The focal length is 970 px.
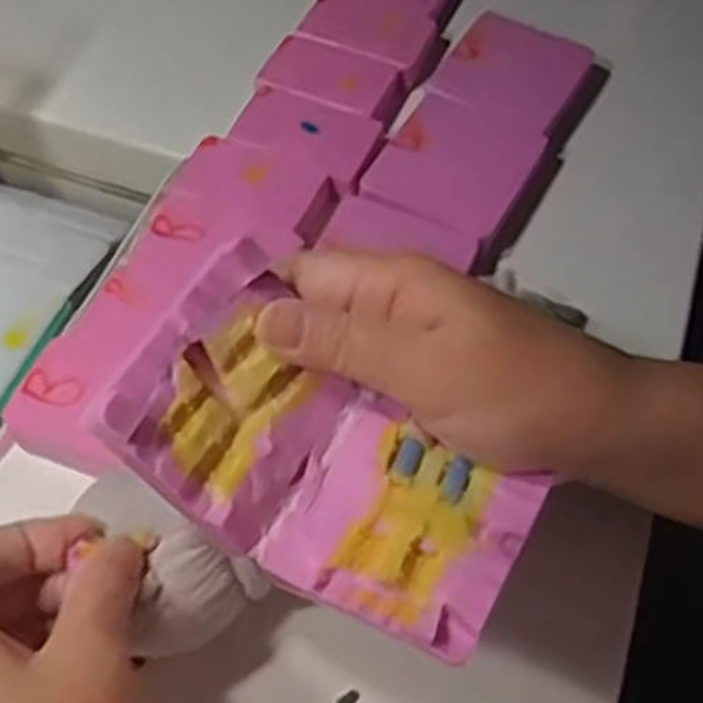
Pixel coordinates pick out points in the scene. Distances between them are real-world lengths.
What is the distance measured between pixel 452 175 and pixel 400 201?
0.033 metres

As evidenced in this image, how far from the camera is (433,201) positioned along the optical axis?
1.511ft

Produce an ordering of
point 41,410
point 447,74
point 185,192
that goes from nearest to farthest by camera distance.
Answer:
point 41,410
point 185,192
point 447,74

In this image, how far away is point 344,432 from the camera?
32.0 cm

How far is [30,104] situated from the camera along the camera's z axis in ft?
1.694

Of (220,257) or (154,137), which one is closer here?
(220,257)

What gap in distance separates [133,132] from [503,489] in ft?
1.041

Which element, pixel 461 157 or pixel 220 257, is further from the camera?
pixel 461 157

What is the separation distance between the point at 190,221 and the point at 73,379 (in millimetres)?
97

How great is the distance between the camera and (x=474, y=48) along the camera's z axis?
52.7 centimetres

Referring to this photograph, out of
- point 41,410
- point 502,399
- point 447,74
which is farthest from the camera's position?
point 447,74

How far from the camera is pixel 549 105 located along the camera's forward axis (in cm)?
51.4

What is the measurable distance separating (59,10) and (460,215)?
10.65 inches

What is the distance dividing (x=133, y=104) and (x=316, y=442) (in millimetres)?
303

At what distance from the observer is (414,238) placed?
45.4 centimetres

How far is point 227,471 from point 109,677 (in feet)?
0.226

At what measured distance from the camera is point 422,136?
1.593 feet

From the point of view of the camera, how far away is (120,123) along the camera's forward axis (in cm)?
52.2

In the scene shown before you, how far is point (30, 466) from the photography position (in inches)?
15.60

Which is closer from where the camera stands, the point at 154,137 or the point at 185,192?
the point at 185,192

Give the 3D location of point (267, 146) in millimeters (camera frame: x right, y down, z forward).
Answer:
(-43, -103, 477)

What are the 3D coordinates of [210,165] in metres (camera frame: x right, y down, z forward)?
(-0.069, -0.091, 0.466)

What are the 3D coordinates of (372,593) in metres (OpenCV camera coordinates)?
(0.006, 0.070, 0.285)
